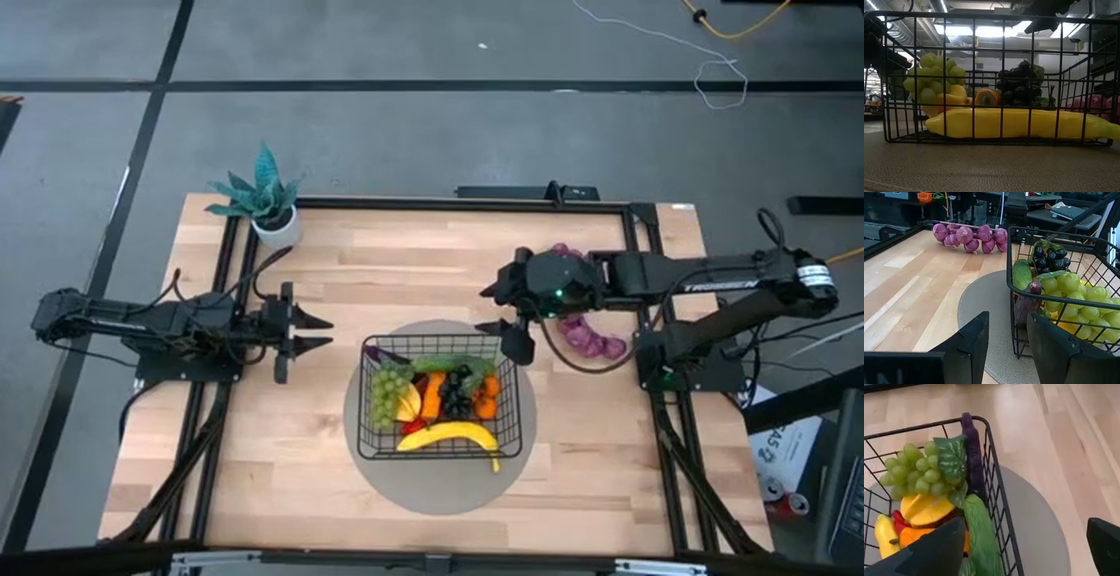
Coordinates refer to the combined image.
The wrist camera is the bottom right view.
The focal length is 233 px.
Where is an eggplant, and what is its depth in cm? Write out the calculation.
Location: (974, 454)
Endpoints: (967, 413), (977, 494)
Span in the image = sqrt((977 - 967)^2 + (494 - 413)^2) = 82 px
Real span: about 10.6 cm
Depth = focal length * real span / span in the image = 233 * 10.6 / 82 = 30.1 cm
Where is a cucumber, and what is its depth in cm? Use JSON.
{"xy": [983, 549], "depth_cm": 26.1}
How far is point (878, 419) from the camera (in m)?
0.50
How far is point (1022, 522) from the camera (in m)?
0.36
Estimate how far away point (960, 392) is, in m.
0.52
